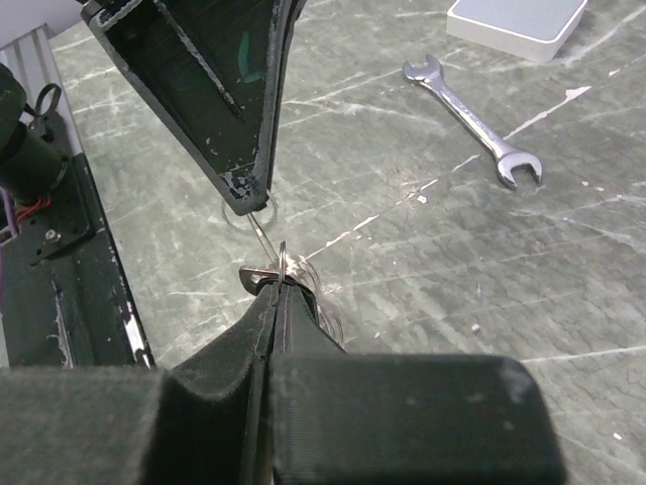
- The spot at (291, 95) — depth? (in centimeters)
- It's about 44.6cm away.
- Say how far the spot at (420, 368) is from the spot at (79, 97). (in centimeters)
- It's about 60.0cm.
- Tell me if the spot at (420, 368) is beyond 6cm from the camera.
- No
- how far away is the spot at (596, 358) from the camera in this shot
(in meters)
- 0.290m from the camera.
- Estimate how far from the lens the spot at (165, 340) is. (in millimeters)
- Depth: 352mm.
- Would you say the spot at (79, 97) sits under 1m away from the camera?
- Yes
